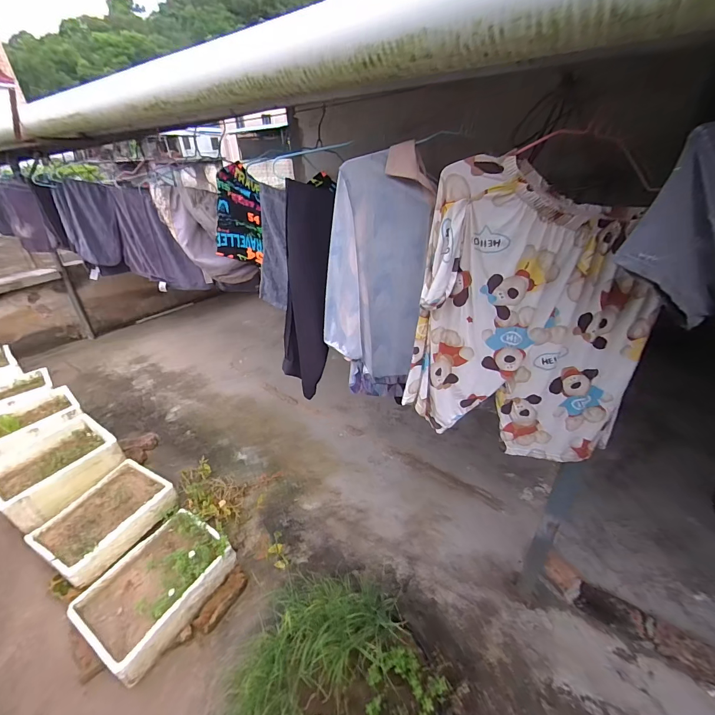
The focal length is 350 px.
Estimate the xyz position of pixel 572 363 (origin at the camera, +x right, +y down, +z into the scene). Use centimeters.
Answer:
(46.7, 1.3, 75.4)

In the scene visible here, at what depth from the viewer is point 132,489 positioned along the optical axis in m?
1.725

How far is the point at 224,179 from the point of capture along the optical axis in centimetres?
98.5

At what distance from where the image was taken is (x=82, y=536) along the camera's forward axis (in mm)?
1538

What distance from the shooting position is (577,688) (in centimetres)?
117.1

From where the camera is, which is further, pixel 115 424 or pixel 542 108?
pixel 115 424

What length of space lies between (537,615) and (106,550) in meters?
1.805

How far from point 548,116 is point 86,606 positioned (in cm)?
230.0

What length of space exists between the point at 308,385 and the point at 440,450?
1.397 meters

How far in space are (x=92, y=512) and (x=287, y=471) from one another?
0.946 meters

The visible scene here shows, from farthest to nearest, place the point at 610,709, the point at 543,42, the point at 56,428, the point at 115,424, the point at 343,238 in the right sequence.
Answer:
the point at 115,424
the point at 56,428
the point at 610,709
the point at 343,238
the point at 543,42

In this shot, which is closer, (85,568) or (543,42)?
(543,42)

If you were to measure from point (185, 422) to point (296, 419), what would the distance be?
32.52 inches

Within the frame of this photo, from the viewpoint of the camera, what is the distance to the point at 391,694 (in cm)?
106.2

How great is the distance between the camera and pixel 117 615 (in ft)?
4.178

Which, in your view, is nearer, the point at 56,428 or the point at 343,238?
the point at 343,238

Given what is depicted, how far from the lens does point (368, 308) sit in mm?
811

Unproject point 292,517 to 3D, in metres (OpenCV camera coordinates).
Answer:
(-0.329, 0.811, 1.756)

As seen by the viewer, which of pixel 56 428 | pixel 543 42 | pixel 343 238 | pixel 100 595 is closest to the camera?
pixel 543 42

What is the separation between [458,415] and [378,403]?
162.0 centimetres

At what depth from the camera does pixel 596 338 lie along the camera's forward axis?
705 mm

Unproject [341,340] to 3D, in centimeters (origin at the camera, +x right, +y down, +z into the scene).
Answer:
(-4.0, -4.3, 85.2)

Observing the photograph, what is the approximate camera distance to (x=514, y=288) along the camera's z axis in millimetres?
684
